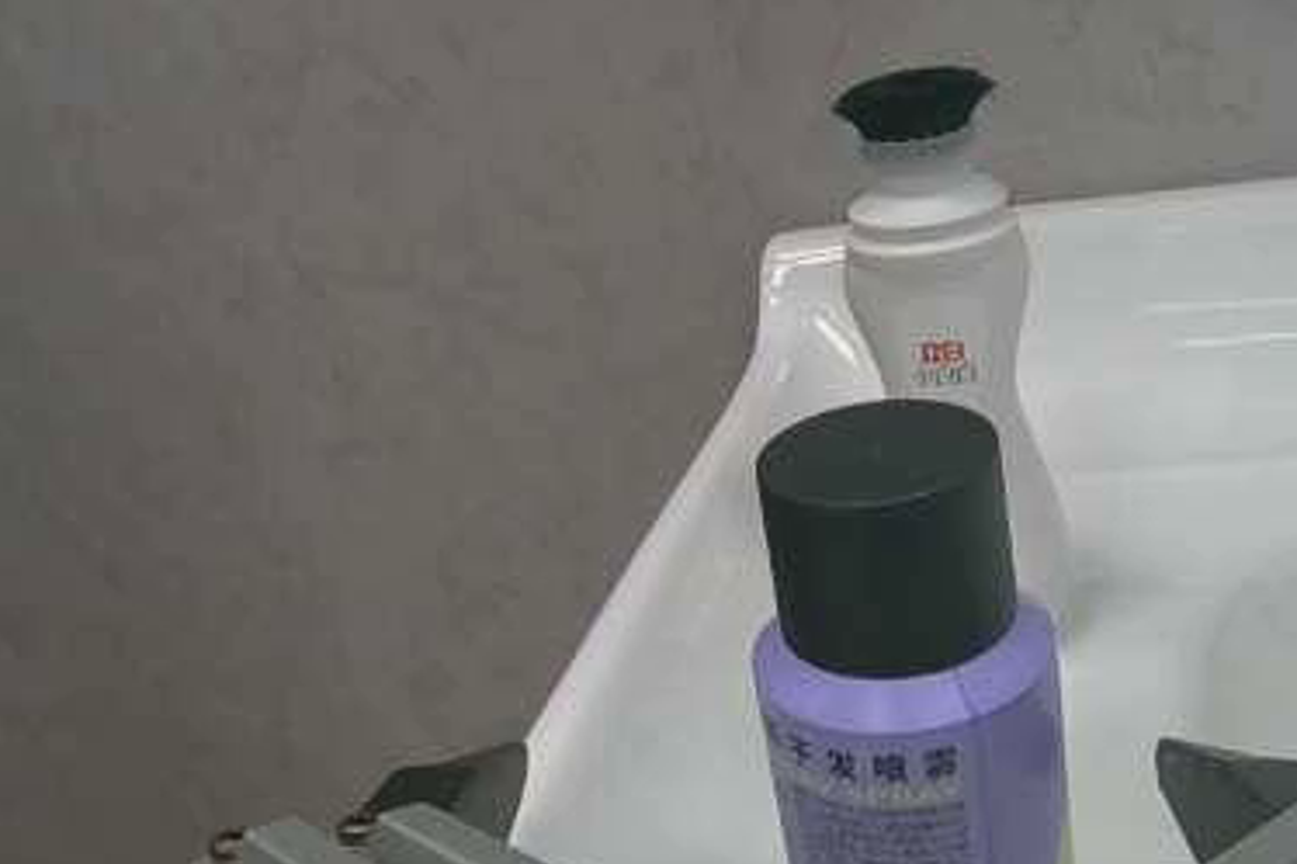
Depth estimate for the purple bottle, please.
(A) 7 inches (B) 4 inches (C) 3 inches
A

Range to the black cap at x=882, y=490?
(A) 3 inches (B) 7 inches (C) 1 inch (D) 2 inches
B

